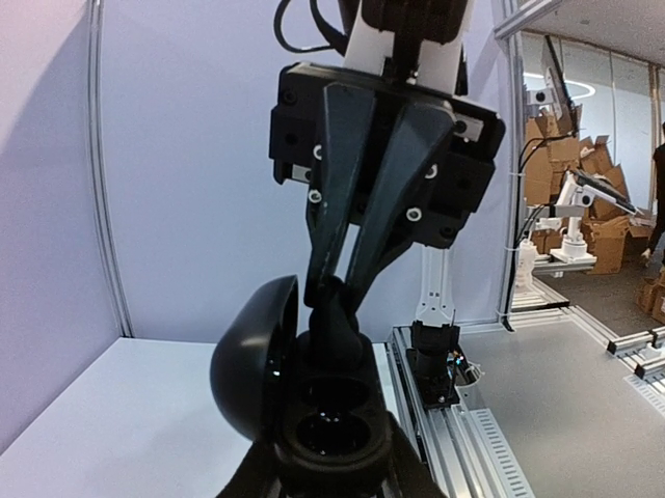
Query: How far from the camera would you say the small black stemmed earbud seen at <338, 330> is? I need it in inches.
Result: roughly 3.6 in
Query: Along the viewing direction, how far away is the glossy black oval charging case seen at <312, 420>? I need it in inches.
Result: roughly 2.7 in
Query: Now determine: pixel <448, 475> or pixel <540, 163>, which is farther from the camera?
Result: pixel <540, 163>
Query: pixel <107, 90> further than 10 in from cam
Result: yes
